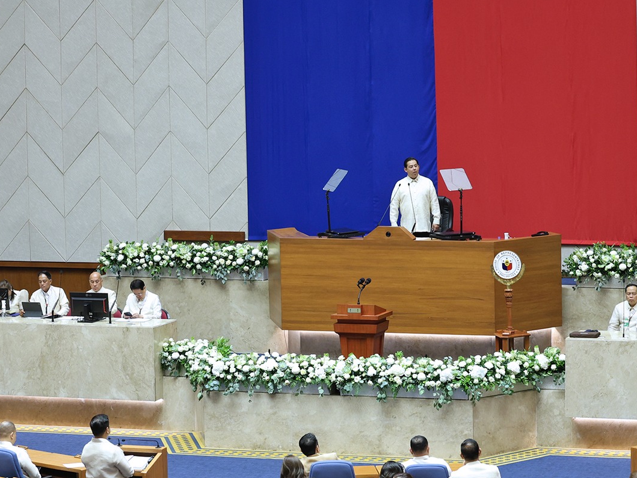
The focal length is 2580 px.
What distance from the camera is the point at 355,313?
30.0m

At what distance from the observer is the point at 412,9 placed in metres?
35.6

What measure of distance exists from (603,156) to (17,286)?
9.88m

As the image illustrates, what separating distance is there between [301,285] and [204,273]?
336 cm

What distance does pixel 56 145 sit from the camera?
1514 inches

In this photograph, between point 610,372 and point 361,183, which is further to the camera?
point 361,183

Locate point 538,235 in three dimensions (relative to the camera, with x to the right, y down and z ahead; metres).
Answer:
(2.65, -0.04, 31.06)

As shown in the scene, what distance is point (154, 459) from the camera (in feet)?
71.7

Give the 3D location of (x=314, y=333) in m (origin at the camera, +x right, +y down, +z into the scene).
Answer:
(-0.05, 1.22, 33.36)

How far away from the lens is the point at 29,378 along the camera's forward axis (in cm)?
2928

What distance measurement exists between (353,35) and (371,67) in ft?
1.78

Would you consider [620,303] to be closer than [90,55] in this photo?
Yes

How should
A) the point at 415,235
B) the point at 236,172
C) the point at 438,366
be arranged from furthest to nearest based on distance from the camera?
the point at 236,172, the point at 415,235, the point at 438,366

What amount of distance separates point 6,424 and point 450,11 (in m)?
14.7

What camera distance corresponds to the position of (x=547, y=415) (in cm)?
2688

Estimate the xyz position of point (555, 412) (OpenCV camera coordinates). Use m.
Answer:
(2.47, 1.81, 26.83)

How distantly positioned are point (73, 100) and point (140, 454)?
1639 centimetres

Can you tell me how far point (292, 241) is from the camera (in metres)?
31.5

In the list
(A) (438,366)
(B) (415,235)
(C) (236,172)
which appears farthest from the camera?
(C) (236,172)

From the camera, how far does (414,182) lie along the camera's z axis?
32723 millimetres

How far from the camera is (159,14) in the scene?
3741cm

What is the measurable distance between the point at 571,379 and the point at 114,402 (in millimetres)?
5294

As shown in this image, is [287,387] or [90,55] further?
[90,55]
